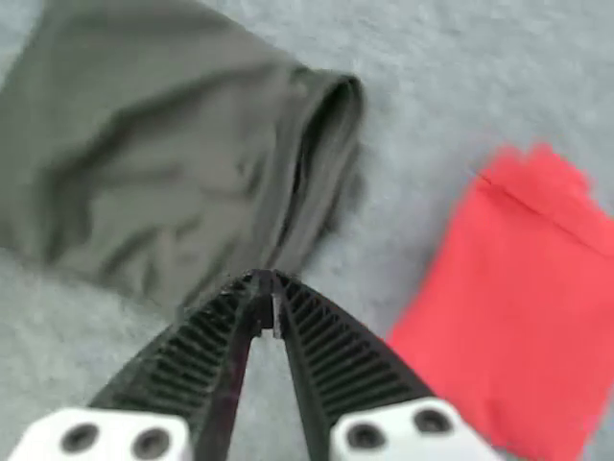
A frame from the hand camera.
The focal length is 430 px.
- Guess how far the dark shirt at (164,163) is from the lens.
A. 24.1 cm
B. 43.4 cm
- A. 24.1 cm
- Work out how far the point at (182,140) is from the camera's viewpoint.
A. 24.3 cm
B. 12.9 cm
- A. 24.3 cm
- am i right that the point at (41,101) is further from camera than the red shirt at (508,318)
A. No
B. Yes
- A. No
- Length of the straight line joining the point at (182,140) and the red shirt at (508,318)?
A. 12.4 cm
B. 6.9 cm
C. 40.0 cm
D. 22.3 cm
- D. 22.3 cm
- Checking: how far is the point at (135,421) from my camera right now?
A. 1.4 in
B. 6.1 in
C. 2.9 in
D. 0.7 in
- C. 2.9 in
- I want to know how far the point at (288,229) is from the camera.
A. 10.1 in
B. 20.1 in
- A. 10.1 in
